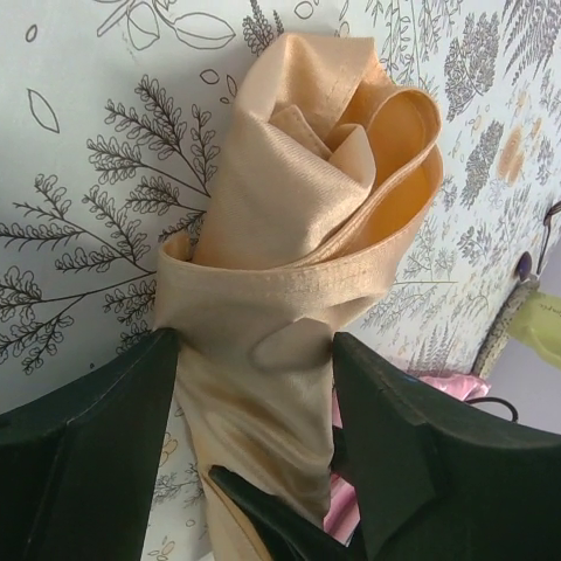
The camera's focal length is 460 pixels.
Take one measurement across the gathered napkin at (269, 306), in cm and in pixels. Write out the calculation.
True size: about 18.0 cm
Endpoints: (205, 493), (362, 39)
Size in pixels = sqrt((362 - 205)^2 + (493 - 39)^2) = 480 px
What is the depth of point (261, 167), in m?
0.12
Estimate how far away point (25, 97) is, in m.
0.09
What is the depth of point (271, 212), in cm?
12.3
